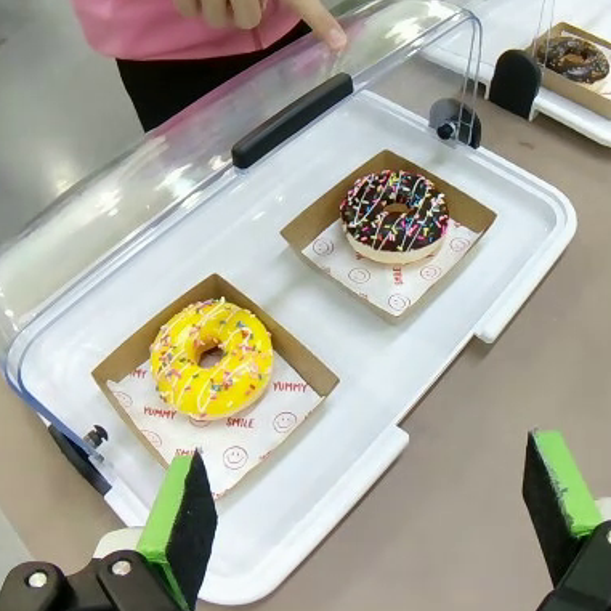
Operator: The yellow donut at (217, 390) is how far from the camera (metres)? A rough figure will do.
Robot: about 0.40 metres
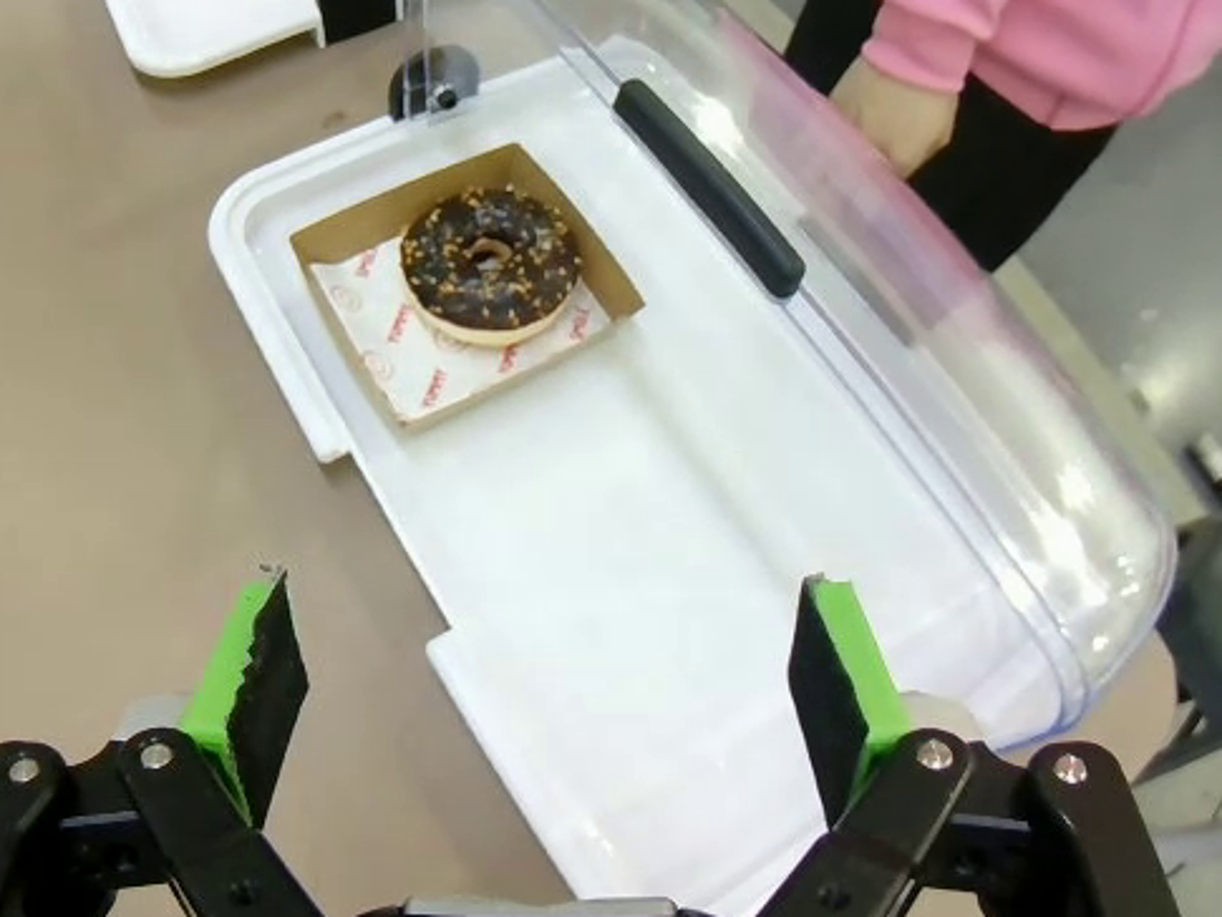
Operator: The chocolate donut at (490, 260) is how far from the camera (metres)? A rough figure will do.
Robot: about 0.48 metres
